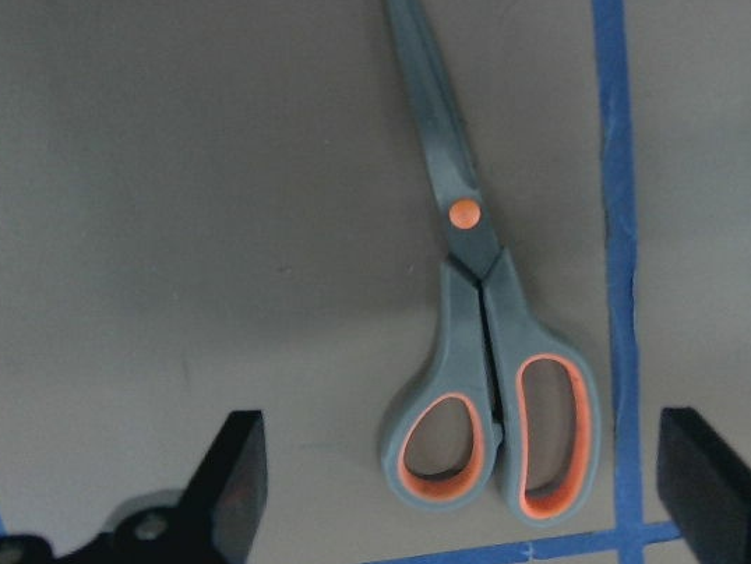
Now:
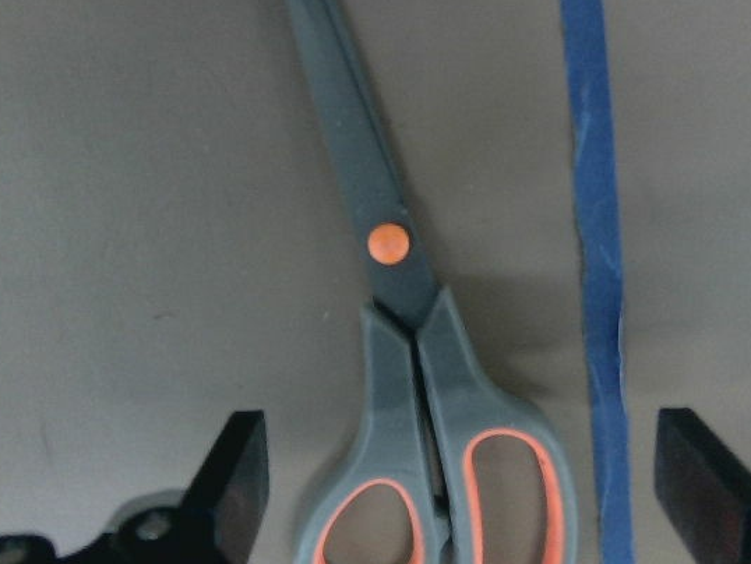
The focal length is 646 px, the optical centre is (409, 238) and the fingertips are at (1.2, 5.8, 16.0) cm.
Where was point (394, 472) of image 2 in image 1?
[462, 388]
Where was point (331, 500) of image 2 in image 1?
[413, 411]
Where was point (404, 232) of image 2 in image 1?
[476, 206]
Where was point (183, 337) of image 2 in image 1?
[299, 285]
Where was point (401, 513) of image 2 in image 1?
[465, 420]
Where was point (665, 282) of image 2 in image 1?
[670, 244]
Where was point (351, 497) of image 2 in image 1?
[428, 409]
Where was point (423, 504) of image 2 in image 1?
[484, 413]
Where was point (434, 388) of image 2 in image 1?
[495, 323]
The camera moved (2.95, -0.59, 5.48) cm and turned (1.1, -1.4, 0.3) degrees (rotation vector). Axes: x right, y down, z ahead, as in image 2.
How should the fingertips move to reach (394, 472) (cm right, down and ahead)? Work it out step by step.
Same point in image 1: (462, 388)
Lens distortion: small
With the camera's turn undone = (462, 388) rotated by (-1.1, 1.4, -0.3) degrees = (479, 401)
Shift in x = 479 - 394 = 85 px
Pixels from centre = 479 - 409 = 70 px
Depth = (focal length * move right - pixels from centre * move ahead) / shift = (646 * 2.95 - 70 * 5.48) / 85 = (1905.7 - 383.6) / 85 = 1522.1 / 85 = 17.9 cm
Right of the camera = (x - centre x) * depth / focal length = (394 - 409) * 17.9 / 646 = -0.4 cm
Down from the camera = (y - centre y) * depth / focal length = (472 - 238) * 17.9 / 646 = 6.5 cm
From the fingertips = (right, down, depth) - fingertips = (-0.4, 6.5, 17.9) - (1.2, 5.8, 16.0) = (-1.6, 0.7, 1.9) cm
If I closed now, would that point be between the fingertips? no
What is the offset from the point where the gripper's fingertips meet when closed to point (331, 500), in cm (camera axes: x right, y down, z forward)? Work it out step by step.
Same point in image 1: (413, 411)
Lens distortion: small
With the camera's turn undone = (413, 411) rotated by (-1.1, 1.4, -0.3) degrees = (430, 424)
Shift in x = 430 - 331 = 99 px
Pixels from centre = 430 - 409 = 21 px
Depth = (focal length * move right - pixels from centre * move ahead) / shift = (646 * 2.95 - 21 * 5.48) / 99 = (1905.7 - 115.08) / 99 = 1790.62 / 99 = 18.1 cm
Right of the camera = (x - centre x) * depth / focal length = (331 - 409) * 18.1 / 646 = -2.2 cm
Down from the camera = (y - centre y) * depth / focal length = (500 - 238) * 18.1 / 646 = 7.3 cm
From the fingertips = (right, down, depth) - fingertips = (-2.2, 7.3, 18.1) - (1.2, 5.8, 16.0) = (-3.4, 1.5, 2.1) cm
If I closed now, would that point be between the fingertips? no
